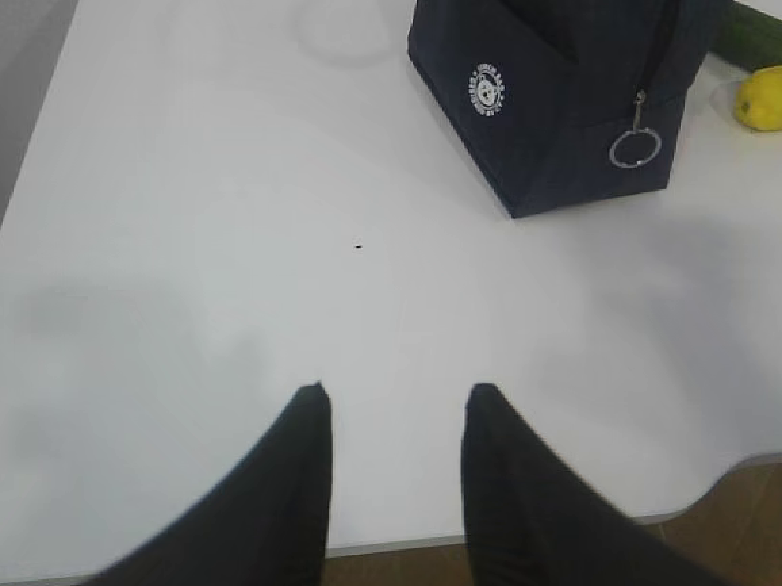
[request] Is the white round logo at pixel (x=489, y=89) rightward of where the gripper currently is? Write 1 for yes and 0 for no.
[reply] 1
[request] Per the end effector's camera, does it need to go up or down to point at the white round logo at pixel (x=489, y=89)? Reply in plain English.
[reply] Up, in the image.
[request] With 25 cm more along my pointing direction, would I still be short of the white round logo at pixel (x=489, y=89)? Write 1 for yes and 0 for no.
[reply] 1
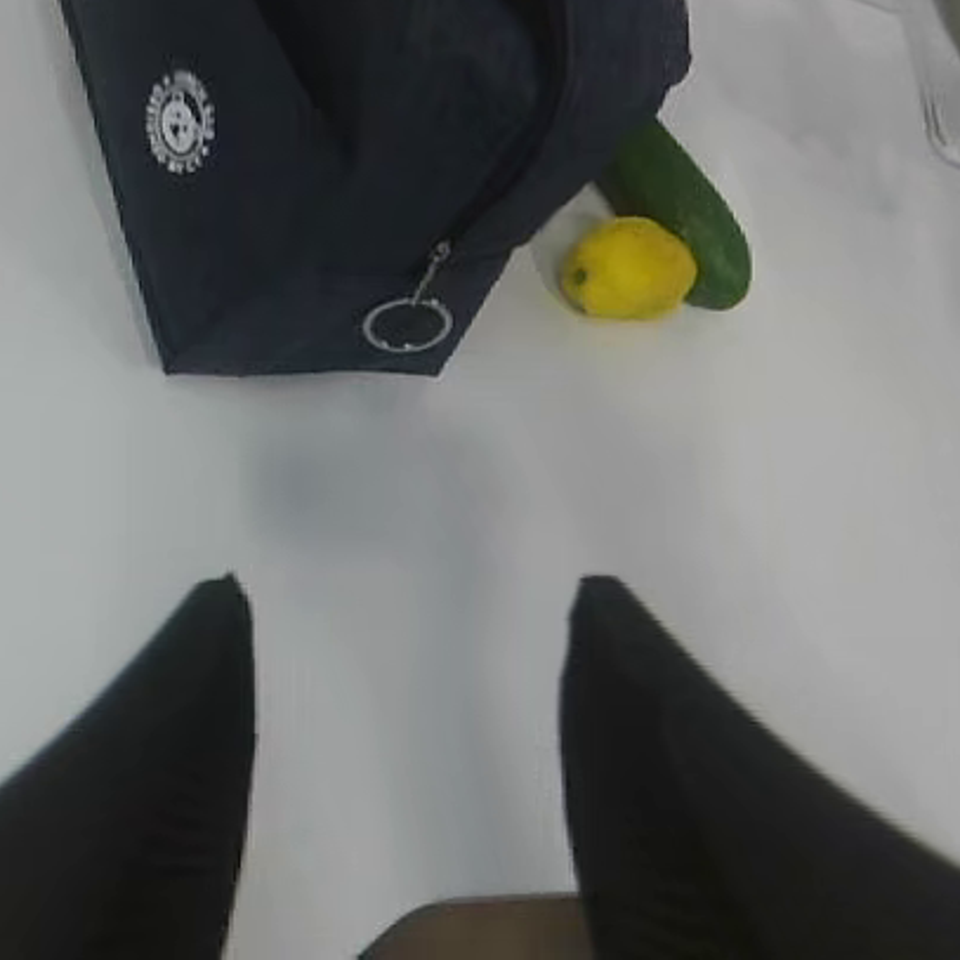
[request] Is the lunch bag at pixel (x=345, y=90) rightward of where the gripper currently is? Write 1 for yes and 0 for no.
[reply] 0
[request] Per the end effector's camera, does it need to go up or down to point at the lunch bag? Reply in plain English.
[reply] Up, in the image.
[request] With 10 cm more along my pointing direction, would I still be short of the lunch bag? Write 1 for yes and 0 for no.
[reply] 1
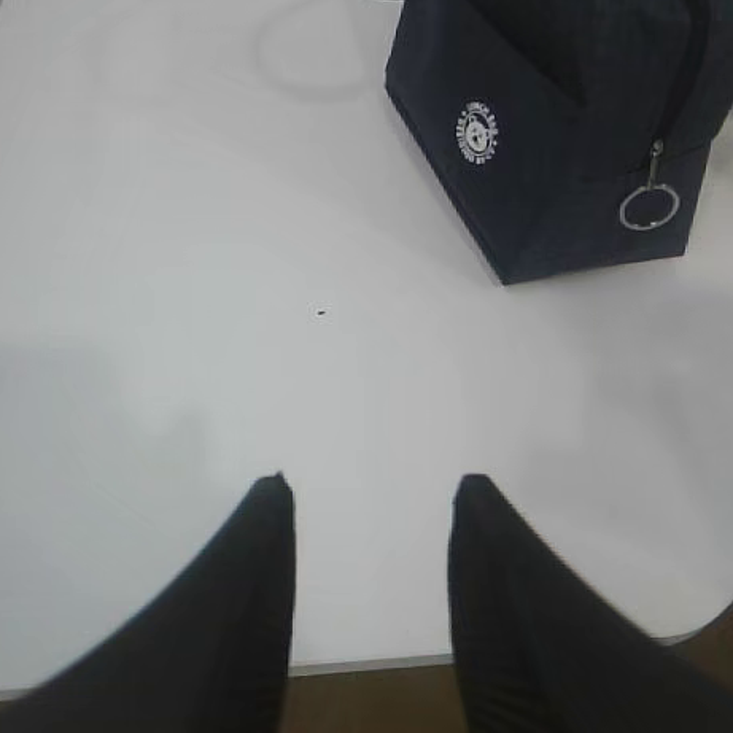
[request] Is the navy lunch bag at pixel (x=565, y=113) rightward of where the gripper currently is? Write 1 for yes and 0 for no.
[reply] 1
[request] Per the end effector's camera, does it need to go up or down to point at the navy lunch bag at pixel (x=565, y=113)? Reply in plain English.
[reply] Up, in the image.
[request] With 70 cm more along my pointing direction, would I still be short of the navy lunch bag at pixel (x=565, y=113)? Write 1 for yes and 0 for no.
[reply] 0
